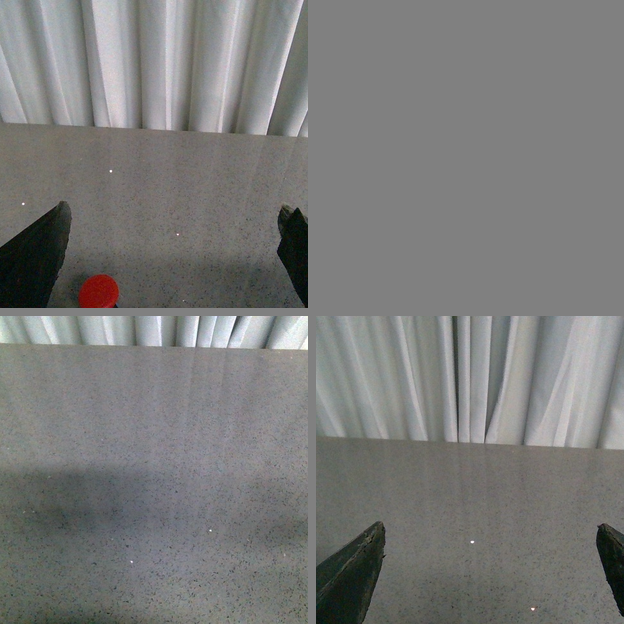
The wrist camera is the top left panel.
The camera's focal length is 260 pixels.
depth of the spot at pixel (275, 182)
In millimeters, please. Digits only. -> 514
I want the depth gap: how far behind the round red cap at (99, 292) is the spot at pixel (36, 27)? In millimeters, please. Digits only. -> 330
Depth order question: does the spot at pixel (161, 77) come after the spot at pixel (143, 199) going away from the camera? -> Yes.
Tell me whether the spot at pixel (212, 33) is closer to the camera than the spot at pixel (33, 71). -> Yes.
